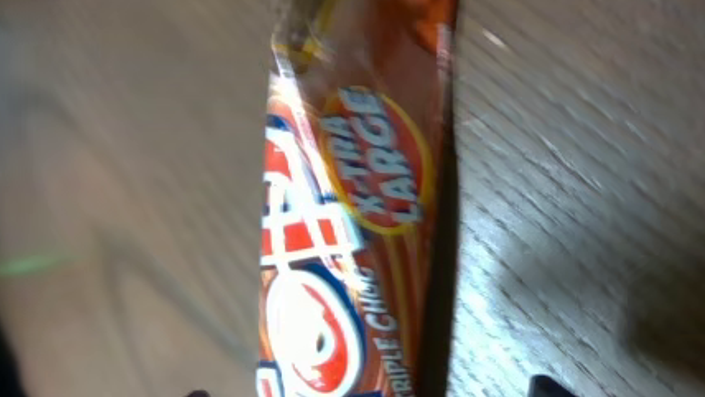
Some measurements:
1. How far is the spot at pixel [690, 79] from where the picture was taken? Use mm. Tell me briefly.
Around 93 millimetres.
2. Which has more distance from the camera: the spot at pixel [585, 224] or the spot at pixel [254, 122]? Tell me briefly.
The spot at pixel [254, 122].
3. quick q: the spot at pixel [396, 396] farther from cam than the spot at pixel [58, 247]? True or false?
False.
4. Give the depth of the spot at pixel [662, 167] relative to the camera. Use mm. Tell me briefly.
Roughly 97 millimetres from the viewpoint.
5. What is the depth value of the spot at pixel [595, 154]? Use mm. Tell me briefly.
104 millimetres.
